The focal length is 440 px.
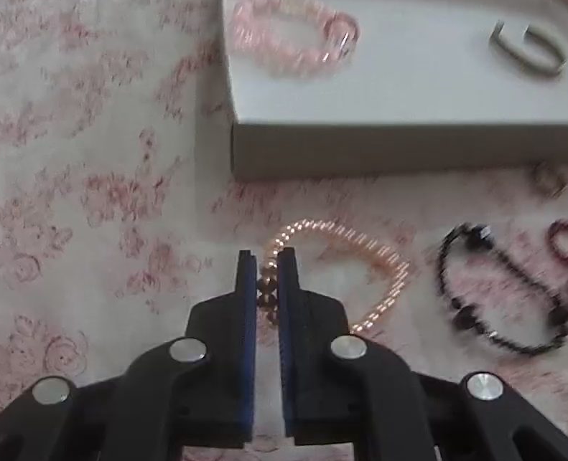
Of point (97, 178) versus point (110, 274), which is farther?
point (97, 178)

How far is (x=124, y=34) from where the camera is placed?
25.7 centimetres

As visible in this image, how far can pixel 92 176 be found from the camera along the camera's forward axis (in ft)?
0.619

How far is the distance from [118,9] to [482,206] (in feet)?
0.898

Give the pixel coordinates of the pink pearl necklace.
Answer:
[365,250]

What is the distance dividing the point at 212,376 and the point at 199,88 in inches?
7.41

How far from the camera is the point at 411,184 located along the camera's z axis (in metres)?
0.203

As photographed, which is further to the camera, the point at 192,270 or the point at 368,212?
the point at 368,212

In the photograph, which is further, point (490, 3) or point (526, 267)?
point (490, 3)

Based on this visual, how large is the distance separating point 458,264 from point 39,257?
0.575 ft

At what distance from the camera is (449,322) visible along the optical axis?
16.5cm

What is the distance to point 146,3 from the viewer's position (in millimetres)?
283

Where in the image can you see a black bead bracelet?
(498, 291)

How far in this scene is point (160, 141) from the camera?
20.4 centimetres

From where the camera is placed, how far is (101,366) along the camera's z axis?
142 mm

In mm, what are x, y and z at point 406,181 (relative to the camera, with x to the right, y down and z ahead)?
(59, -22, 204)

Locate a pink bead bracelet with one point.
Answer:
(294, 33)

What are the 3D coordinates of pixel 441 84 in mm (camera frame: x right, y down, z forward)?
(99, -88, 250)

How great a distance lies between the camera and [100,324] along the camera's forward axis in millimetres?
151

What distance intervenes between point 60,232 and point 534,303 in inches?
8.11
